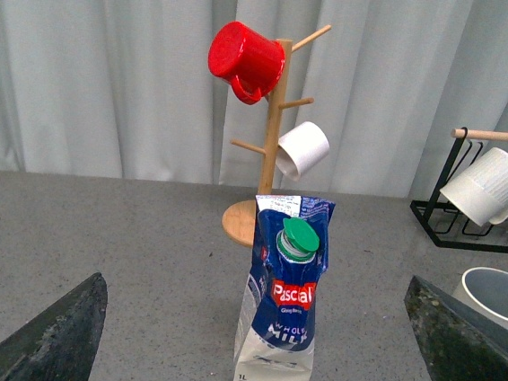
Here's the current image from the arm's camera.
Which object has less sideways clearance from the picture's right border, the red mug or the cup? the cup
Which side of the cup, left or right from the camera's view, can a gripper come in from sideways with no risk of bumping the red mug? right
